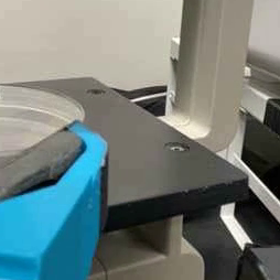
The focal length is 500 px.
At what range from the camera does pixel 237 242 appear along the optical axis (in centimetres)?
51.7

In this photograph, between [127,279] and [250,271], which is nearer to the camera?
[250,271]

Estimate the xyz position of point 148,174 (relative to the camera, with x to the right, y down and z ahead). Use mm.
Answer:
(3, 15, 214)

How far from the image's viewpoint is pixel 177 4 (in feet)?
3.258

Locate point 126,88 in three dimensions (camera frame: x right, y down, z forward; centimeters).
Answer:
(-2.8, -10.7, 103.0)

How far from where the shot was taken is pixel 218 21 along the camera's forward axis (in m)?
0.275

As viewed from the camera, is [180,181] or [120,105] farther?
[120,105]

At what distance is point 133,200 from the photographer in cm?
19.3

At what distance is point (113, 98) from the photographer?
0.318 meters

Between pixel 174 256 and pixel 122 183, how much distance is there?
7.4 centimetres

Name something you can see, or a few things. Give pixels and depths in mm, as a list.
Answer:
- microscope stage (171, 170): 221 mm

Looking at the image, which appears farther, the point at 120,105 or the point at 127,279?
the point at 120,105

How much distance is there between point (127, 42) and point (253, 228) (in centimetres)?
55.4

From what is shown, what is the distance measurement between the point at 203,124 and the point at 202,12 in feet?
0.218

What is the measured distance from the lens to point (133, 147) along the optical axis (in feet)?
0.794

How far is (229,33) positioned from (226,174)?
0.306ft

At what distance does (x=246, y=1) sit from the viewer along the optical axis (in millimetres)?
273

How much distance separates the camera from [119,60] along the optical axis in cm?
100.5
